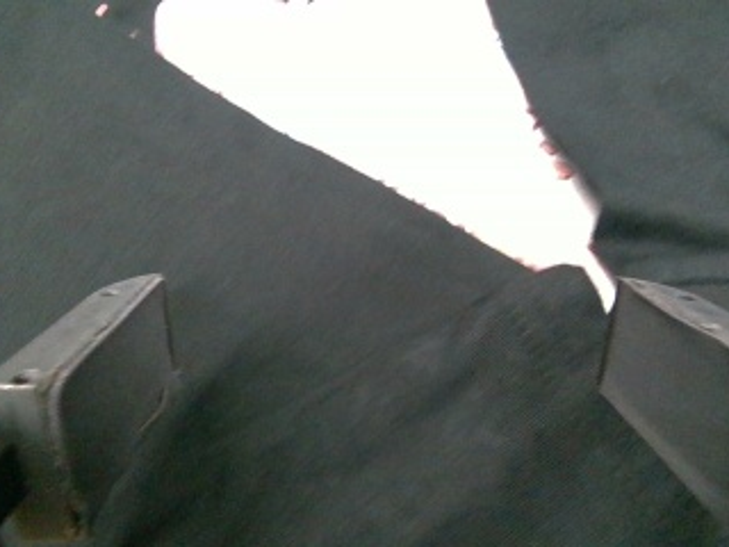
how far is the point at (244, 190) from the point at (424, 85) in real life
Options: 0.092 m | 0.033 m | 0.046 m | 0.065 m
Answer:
0.065 m
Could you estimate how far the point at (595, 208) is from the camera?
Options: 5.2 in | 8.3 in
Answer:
5.2 in
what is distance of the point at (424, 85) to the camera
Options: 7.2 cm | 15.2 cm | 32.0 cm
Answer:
15.2 cm
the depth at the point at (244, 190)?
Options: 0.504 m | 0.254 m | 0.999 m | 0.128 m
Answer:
0.128 m
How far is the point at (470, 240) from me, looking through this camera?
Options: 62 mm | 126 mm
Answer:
126 mm
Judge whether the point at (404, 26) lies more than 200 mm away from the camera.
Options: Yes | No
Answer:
No
